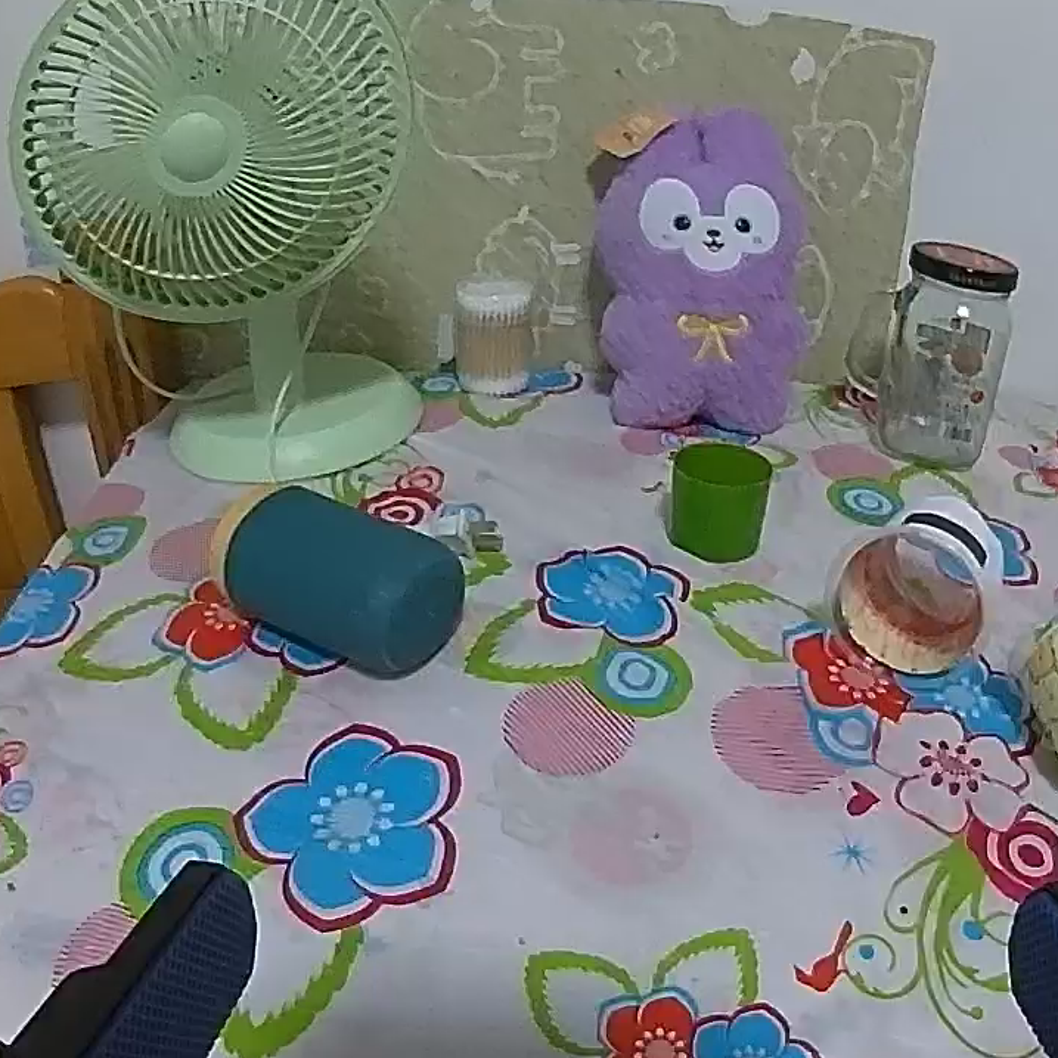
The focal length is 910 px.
**Question:** Imagine walking toward the camera from a point far beyond both objects along its line of sight. Which would you reach first, the green desk fan or the purple plush rabbit?
1: the purple plush rabbit 2: the green desk fan
**Answer:** 1: the purple plush rabbit

**Question:** If x increases rightward in the image, is the image x of the green desk fan minus the image x of the purple plush rabbit negative or positive?
1: negative 2: positive
**Answer:** 1: negative

**Question:** Of the green desk fan or the purple plush rabbit, which would a left-moving sweep hit last?
1: the green desk fan 2: the purple plush rabbit
**Answer:** 1: the green desk fan

